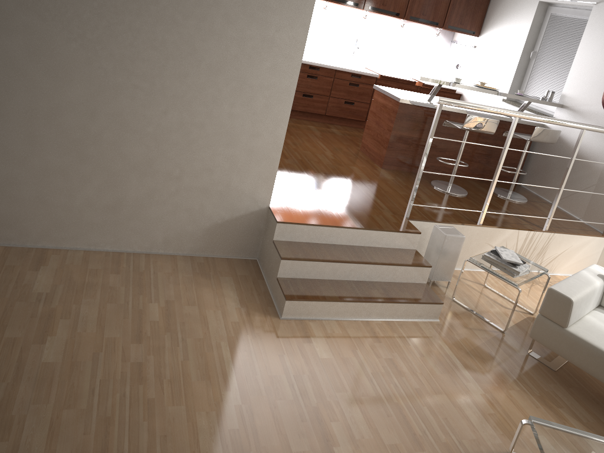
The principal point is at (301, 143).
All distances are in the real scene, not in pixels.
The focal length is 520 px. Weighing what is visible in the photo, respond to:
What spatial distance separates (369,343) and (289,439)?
100 cm

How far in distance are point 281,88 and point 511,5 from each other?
4.55 m

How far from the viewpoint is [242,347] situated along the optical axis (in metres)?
3.01

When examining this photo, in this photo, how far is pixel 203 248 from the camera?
3.87 m

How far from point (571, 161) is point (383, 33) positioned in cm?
366

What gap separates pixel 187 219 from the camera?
3763 mm

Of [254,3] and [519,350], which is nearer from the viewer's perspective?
[254,3]

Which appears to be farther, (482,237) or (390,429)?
(482,237)

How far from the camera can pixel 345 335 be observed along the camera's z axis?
3.34 metres

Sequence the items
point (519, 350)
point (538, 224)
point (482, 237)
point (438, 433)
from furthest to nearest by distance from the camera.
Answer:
point (538, 224)
point (482, 237)
point (519, 350)
point (438, 433)

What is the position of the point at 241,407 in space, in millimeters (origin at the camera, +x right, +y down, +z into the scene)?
(-301, 1313, 2575)

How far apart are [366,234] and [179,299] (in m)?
1.46

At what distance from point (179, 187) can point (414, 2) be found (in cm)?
459

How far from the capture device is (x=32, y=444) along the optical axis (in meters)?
2.14

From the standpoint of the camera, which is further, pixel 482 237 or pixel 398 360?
pixel 482 237

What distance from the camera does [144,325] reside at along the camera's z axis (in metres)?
2.99

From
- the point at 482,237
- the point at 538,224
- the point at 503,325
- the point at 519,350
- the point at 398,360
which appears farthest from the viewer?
the point at 538,224

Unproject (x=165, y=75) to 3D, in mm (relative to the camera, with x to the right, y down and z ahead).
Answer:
(-897, -451, 3392)

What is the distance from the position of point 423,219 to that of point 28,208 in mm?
3022

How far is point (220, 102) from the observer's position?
140 inches

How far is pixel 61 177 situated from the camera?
3412 millimetres

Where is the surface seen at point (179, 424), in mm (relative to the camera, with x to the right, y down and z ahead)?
(-567, 1300, 2394)

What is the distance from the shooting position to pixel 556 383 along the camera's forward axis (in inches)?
132
